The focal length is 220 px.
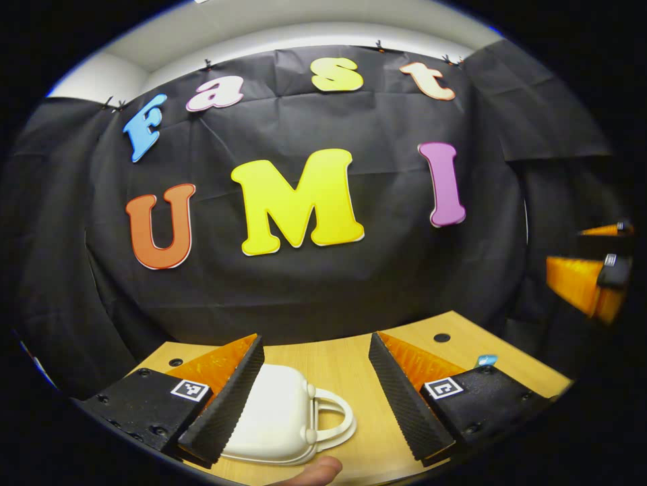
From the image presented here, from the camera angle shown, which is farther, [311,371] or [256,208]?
[256,208]

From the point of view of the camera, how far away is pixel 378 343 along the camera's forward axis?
0.122 metres

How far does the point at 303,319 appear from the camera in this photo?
56.4cm

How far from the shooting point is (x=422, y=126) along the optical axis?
537 millimetres

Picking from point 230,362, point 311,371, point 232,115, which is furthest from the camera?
point 232,115

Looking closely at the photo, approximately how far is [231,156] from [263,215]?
0.228m

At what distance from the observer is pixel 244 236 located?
1.773 ft

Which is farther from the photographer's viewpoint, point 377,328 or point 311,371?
point 377,328

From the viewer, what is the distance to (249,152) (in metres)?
0.526

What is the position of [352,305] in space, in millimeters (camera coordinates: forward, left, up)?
(568, -82, -197)

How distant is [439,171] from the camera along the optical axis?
54.4cm

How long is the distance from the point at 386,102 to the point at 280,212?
0.536 metres

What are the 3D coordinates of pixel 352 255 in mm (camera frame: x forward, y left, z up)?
(555, -77, -37)

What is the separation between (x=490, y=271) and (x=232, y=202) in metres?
0.858

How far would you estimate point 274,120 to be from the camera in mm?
524

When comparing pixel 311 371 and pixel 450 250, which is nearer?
pixel 311 371

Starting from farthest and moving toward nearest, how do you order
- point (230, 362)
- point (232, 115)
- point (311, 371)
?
1. point (232, 115)
2. point (311, 371)
3. point (230, 362)

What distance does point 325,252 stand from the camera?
21.70 inches

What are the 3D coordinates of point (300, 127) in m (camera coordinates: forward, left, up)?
(0.529, 0.065, 0.377)

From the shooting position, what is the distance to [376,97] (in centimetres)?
53.0

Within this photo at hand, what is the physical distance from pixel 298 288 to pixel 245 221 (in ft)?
0.807

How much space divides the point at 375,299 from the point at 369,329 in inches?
4.46

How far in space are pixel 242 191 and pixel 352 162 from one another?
0.310 m
